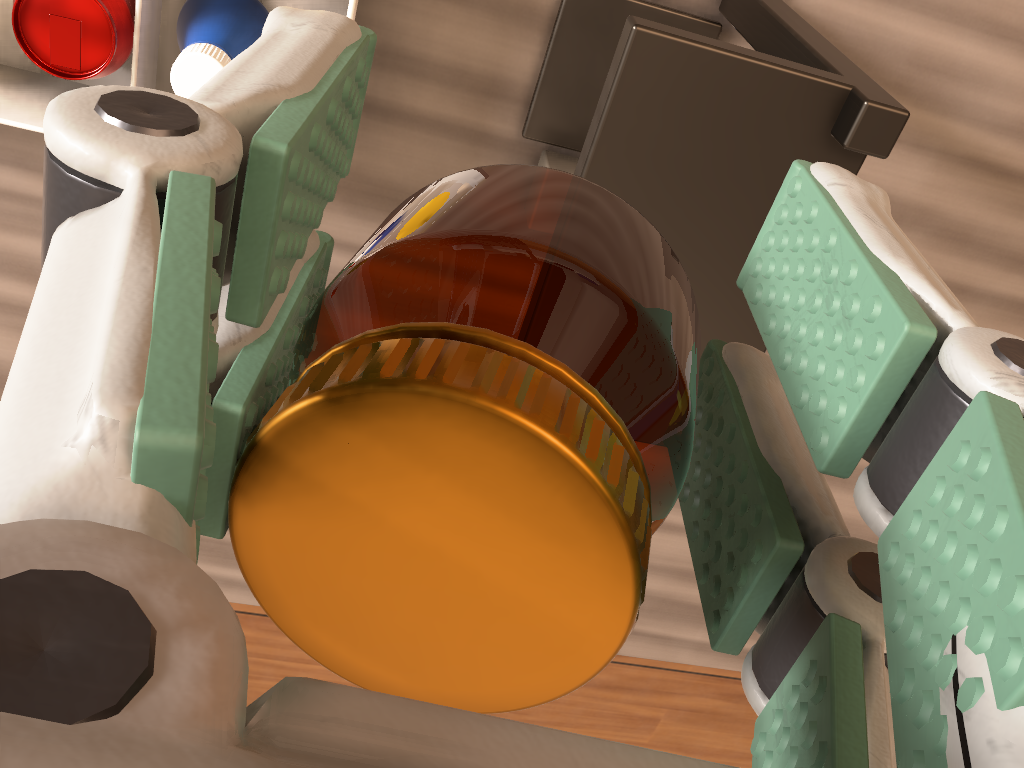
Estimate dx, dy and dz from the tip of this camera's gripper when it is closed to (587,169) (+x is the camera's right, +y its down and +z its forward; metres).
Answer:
(0.027, -0.075, 0.254)

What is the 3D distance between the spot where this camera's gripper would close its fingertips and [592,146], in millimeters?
264

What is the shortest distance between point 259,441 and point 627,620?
0.144 ft

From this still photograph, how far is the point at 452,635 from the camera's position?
4.37 inches

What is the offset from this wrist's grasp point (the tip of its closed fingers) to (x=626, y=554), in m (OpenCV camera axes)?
(0.009, 0.027, -0.029)

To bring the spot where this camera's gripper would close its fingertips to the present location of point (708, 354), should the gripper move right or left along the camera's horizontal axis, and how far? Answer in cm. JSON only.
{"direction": "right", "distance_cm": 2.7}

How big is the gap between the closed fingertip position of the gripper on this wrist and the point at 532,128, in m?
0.449

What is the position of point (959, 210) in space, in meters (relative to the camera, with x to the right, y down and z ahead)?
(0.285, -0.110, 0.613)

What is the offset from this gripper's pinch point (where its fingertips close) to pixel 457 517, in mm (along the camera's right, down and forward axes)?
(-9, 24, -27)

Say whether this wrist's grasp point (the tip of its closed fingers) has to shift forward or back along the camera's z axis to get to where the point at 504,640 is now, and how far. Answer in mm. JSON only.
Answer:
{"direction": "back", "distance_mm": 19}

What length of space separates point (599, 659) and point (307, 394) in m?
0.044

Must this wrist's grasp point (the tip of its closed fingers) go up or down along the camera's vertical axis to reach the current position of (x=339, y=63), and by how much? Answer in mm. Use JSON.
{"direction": "up", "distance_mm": 27}

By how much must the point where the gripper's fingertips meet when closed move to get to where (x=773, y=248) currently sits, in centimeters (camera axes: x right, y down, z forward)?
(3.3, -0.9, 0.4)

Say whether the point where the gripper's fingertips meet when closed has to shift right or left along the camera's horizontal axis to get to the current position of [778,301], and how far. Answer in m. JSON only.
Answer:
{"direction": "right", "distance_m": 0.031}

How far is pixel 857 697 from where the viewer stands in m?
0.094

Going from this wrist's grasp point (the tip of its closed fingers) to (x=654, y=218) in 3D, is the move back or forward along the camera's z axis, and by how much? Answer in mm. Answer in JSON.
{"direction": "forward", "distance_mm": 268}

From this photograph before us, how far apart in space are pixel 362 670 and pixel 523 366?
45mm

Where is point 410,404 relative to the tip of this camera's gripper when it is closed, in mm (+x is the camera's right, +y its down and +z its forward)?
(-13, 12, -33)

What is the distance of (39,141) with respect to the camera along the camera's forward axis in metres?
0.548

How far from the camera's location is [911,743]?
0.073 meters
